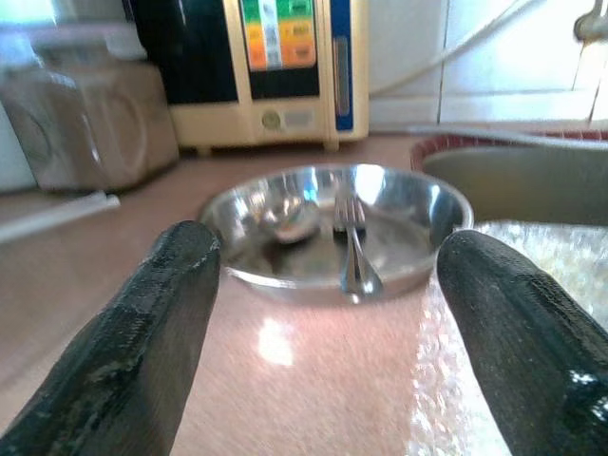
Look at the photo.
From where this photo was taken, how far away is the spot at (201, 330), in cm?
Around 8.7 centimeters.
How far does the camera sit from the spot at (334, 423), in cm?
Close to 13.9 centimeters.
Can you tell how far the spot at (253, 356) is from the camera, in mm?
Roughly 171 millimeters.
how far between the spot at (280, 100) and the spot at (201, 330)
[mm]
The distance is about 344 millimeters.
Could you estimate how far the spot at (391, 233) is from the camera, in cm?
That's 25.8 centimeters.
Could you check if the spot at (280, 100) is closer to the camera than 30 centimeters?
No
